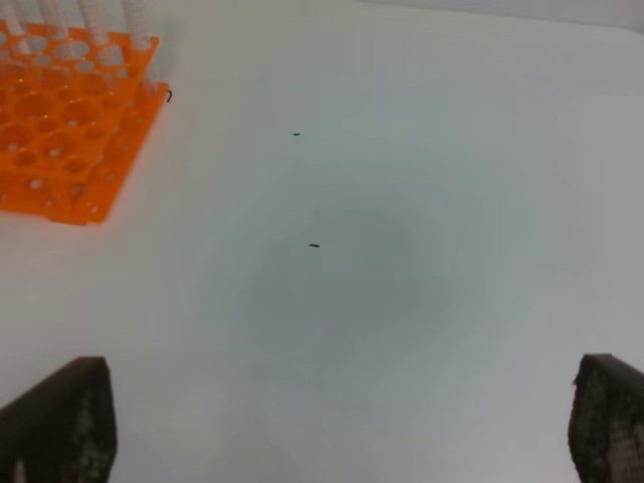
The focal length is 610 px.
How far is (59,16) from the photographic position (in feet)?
1.574

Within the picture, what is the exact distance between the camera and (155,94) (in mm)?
543

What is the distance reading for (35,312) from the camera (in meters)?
0.421

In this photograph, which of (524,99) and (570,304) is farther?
(524,99)

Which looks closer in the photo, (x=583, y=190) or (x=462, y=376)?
(x=462, y=376)

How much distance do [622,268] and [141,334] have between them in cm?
34.6

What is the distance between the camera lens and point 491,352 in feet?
1.339

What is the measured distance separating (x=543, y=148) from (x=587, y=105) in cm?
7.9

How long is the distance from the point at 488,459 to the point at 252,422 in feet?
0.467

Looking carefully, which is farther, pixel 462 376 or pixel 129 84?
pixel 129 84

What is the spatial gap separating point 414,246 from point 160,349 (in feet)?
0.646

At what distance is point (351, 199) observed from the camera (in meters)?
0.491

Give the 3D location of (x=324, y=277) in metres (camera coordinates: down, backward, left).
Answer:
(0.025, -0.443, 0.000)

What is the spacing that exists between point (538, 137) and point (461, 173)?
0.087 meters

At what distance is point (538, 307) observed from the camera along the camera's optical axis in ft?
1.416

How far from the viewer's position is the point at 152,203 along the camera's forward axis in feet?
1.590

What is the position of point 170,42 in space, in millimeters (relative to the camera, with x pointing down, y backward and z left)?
(-200, -617, 153)

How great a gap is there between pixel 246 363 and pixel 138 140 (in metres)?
0.225

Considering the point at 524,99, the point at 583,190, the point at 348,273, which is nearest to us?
the point at 348,273

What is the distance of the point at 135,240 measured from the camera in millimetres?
461

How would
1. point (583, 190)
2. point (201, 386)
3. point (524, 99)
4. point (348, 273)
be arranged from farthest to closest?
point (524, 99) → point (583, 190) → point (348, 273) → point (201, 386)

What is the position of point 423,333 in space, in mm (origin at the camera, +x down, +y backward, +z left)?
(61, -416, -67)

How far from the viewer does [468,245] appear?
46.5 cm
